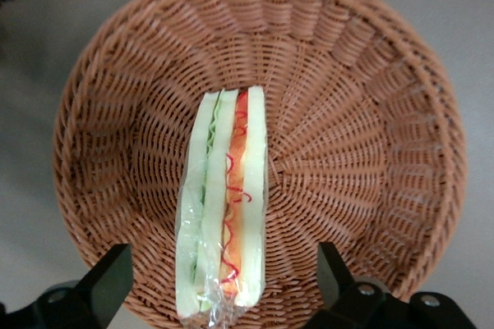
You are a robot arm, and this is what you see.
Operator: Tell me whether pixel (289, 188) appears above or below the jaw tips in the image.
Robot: above
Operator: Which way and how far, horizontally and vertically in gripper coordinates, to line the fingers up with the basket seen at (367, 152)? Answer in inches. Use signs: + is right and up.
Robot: [3.8, 1.5]
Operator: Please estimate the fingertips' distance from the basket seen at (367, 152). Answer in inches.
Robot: 5.8
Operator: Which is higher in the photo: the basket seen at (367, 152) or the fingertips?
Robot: the basket seen at (367, 152)
